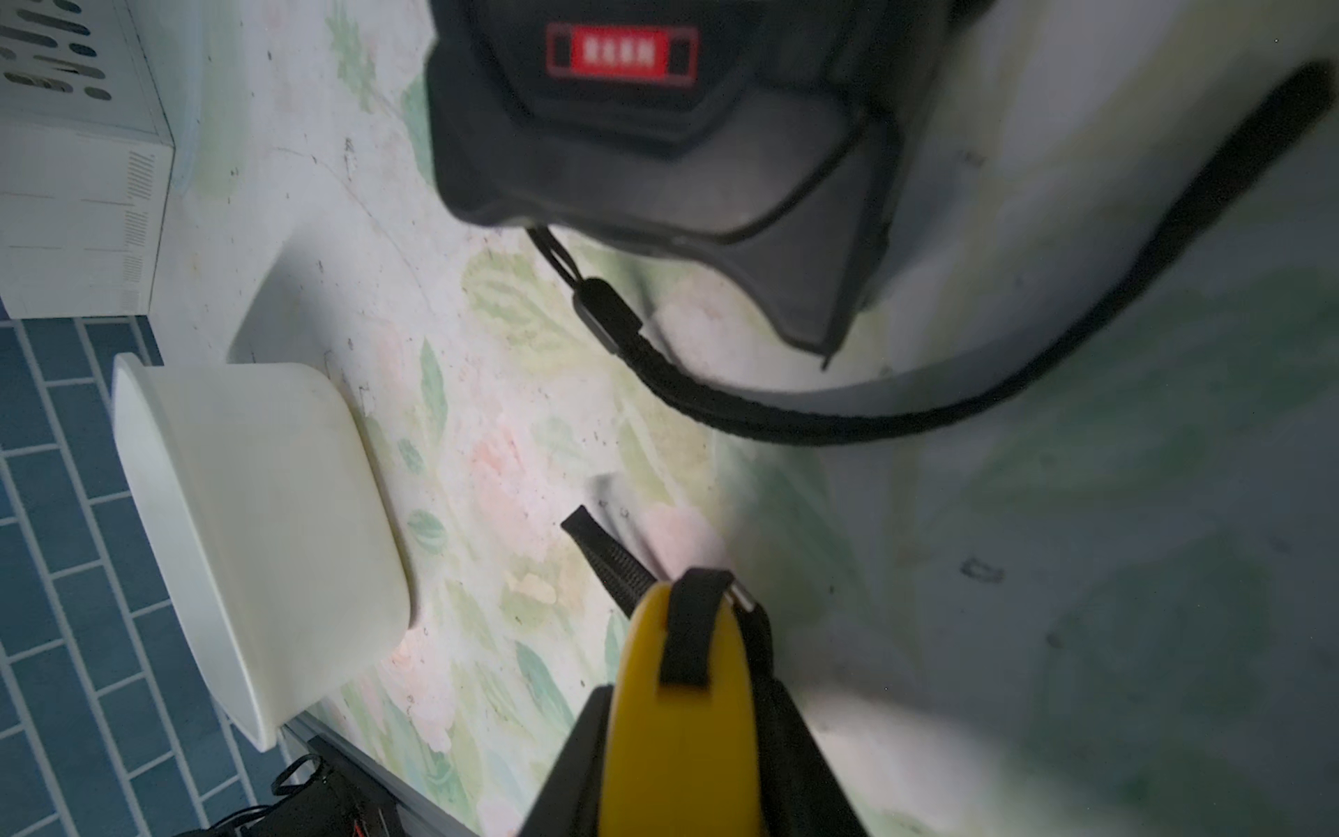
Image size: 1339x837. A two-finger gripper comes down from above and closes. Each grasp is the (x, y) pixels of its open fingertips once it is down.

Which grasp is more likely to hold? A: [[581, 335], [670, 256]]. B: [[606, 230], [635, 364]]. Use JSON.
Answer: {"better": "A", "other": "finger_hits_object"}

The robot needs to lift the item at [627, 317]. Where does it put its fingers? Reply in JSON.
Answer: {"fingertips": [[591, 418], [662, 184]]}

